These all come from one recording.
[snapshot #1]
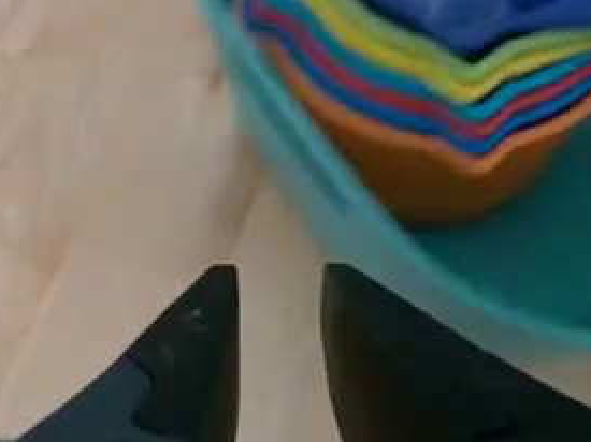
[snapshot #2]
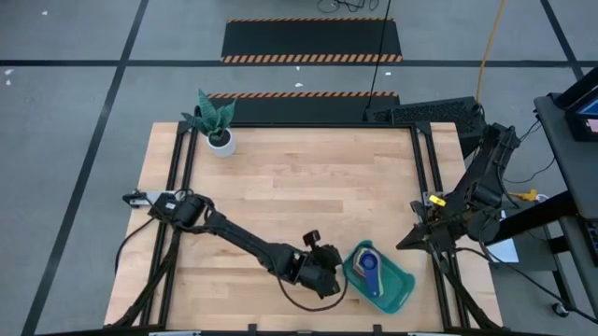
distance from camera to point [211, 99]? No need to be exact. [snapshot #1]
The depth is 9 inches.
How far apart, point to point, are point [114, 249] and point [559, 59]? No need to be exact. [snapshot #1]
They're about 5 inches apart.
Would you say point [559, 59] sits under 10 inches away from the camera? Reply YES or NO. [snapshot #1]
YES
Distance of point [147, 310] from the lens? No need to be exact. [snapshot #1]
Around 7 inches.
